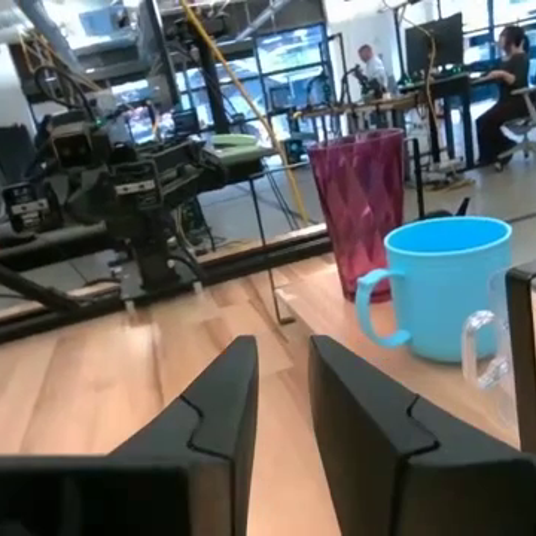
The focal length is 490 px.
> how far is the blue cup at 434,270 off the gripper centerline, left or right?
117 millimetres right
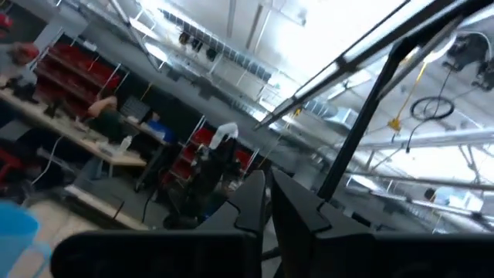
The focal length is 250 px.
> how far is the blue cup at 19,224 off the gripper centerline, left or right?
346 millimetres left
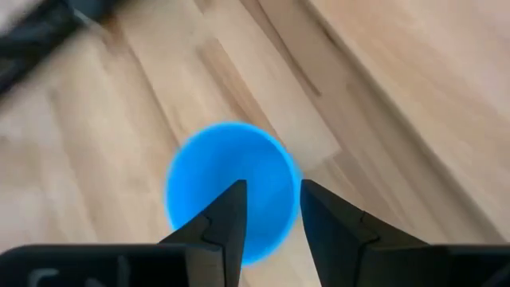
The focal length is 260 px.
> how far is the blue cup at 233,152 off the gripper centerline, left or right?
27 millimetres left
